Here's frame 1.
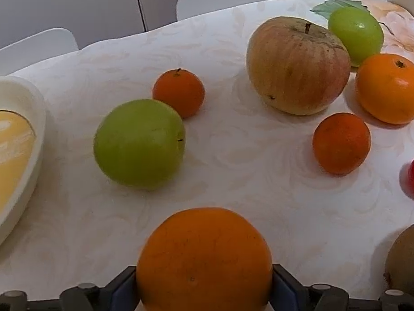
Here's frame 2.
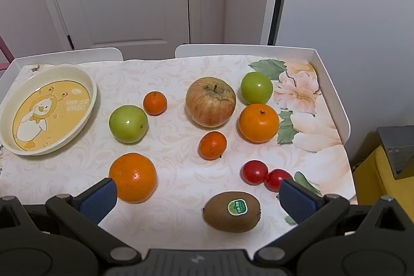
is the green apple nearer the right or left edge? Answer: left
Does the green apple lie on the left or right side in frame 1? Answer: left
